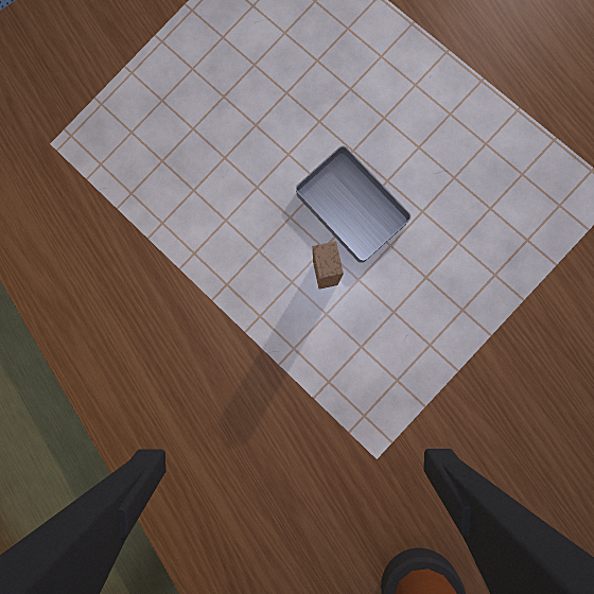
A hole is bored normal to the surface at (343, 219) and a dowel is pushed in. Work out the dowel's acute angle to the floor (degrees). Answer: roughly 90°
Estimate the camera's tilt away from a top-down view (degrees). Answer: roughly 5°
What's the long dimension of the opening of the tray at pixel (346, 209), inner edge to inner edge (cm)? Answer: roughly 12.0cm
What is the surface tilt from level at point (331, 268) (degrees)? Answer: roughly 1°
